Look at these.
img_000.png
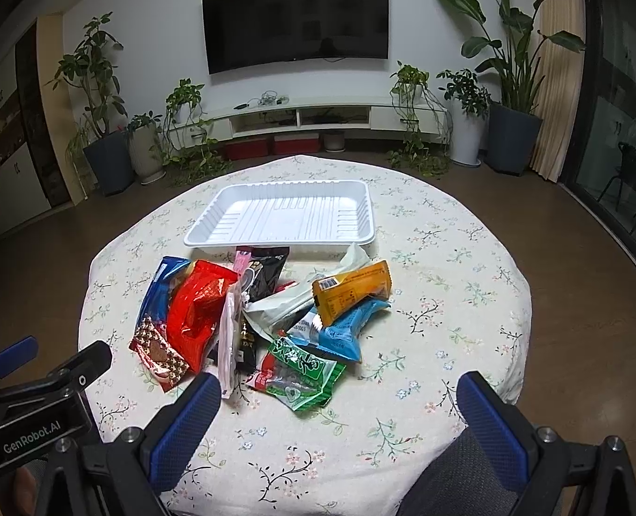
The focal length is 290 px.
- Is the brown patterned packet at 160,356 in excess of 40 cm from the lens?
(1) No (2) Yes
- 1
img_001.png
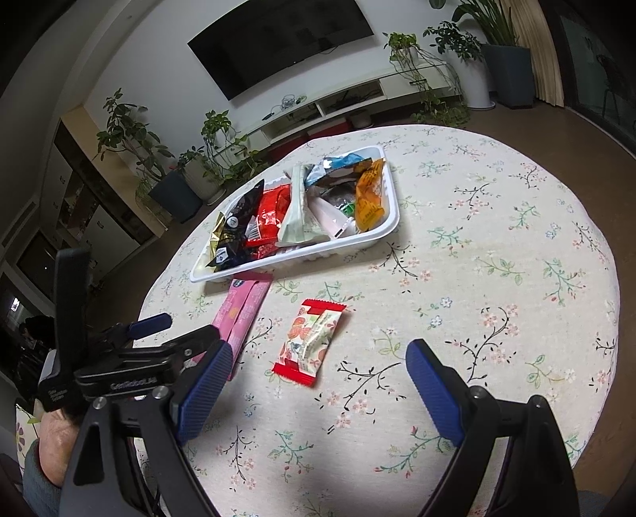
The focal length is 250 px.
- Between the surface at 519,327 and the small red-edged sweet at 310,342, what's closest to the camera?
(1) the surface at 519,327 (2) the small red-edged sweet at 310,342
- 1
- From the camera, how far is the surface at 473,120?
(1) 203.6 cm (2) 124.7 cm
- 2
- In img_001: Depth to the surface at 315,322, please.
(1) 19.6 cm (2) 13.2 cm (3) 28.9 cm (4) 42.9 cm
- 1
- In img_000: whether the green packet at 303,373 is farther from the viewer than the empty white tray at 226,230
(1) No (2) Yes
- 1
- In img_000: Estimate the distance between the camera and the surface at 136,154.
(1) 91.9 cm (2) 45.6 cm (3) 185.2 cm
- 3
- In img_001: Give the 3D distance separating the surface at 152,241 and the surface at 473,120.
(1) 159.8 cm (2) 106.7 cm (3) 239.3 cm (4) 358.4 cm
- 4
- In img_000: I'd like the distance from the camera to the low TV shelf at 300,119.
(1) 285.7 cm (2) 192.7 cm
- 2
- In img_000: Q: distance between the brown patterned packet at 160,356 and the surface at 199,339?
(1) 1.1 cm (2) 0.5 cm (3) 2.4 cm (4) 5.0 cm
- 4
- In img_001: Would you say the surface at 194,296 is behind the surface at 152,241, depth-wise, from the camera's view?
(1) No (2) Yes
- 1
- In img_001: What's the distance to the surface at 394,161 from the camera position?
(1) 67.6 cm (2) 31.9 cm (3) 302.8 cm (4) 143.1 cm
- 2
